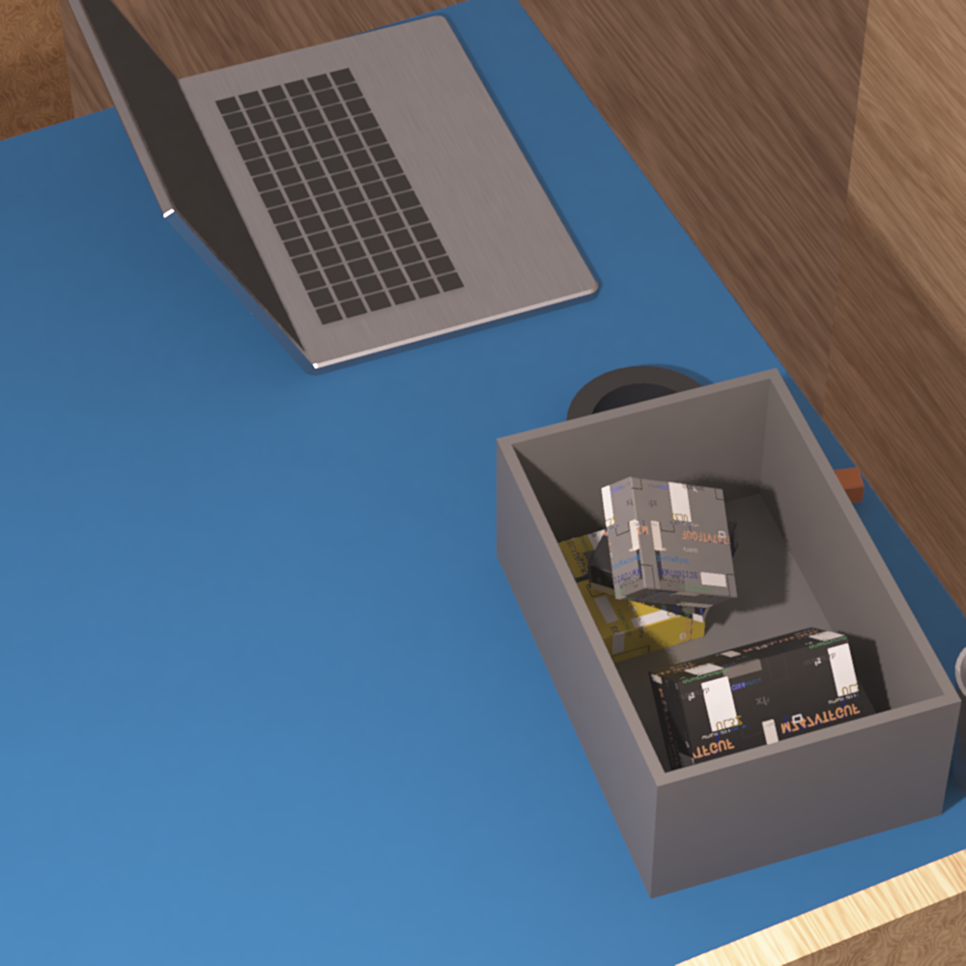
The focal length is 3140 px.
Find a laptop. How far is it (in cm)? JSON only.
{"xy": [346, 187], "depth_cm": 239.7}
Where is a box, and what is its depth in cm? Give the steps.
Location: (754, 696)
Edge pixels: (659, 721), (853, 668)
Span in the image = √((853 − 659)² + (721 − 668)²) = 201 px
True span ≈ 13.0 cm
Depth = focal length × true span / span in the image = 3140 × 13.0 / 201 = 203.1 cm
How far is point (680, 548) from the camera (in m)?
2.017
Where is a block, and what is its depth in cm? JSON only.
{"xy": [851, 483], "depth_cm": 218.6}
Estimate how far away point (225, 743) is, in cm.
206.1
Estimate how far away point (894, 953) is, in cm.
147.0
